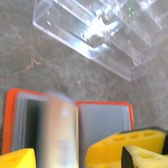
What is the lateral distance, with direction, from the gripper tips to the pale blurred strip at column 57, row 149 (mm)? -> 19 millimeters left.
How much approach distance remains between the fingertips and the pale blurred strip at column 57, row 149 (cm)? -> Estimated 6.0 centimeters.
